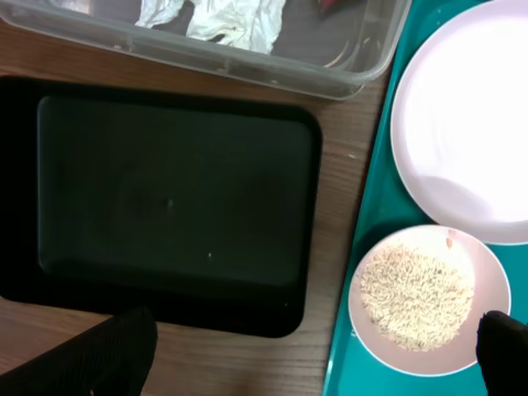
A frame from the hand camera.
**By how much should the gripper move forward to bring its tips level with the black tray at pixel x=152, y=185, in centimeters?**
about 22.0 centimeters

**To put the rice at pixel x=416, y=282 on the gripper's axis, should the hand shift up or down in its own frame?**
down

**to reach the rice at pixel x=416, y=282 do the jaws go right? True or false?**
true

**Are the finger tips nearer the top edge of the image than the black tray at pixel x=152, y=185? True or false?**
false

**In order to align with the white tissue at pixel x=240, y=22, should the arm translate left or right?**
left

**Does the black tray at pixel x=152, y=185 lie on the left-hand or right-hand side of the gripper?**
left

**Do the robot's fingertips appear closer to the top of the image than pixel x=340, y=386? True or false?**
true

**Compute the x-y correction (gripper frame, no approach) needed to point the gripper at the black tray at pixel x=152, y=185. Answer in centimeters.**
14.8 centimeters left, 5.7 centimeters down

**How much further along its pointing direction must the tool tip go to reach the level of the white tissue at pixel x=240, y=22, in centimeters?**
about 23.5 centimeters

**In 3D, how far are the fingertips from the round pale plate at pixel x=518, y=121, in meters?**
about 0.270 meters

